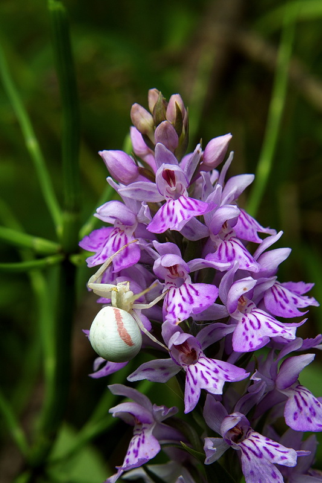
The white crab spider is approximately one centimetre in width.
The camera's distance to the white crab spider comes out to eleven centimetres.
